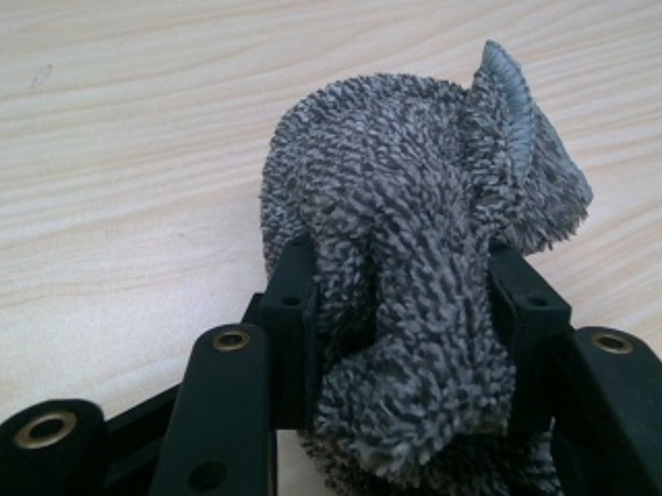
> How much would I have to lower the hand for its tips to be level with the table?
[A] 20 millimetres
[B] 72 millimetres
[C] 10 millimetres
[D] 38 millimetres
[D]
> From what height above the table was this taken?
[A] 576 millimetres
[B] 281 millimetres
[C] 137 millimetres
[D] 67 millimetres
[C]
